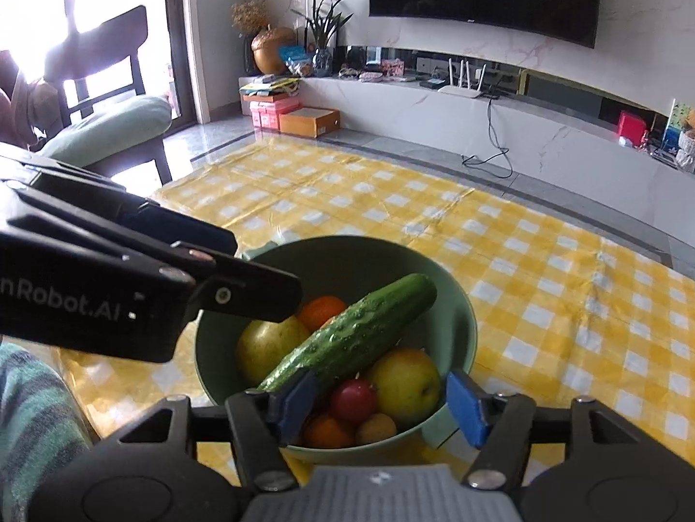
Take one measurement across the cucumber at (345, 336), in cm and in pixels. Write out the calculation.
True size ~ 3.8 cm
Opposite edges: (333, 319), (368, 366)
Size in pixels = sqrt((368 - 333)**2 + (366 - 319)**2) = 59 px
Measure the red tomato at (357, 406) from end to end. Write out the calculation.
True size ~ 2.6 cm
Opposite edges: (341, 385), (366, 419)
Size in pixels = sqrt((366 - 341)**2 + (419 - 385)**2) = 42 px
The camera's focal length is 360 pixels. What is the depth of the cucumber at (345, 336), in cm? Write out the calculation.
Depth = focal length * true size / size in pixels = 360 * 3.8 / 59 = 23.2 cm
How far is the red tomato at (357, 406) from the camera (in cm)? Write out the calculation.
Depth = focal length * true size / size in pixels = 360 * 2.6 / 42 = 22.3 cm
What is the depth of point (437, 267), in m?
0.284
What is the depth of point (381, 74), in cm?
183.7
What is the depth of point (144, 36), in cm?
80.6
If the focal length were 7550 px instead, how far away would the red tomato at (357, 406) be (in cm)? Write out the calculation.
Depth = focal length * true size / size in pixels = 7550 * 2.6 / 42 = 467.4 cm
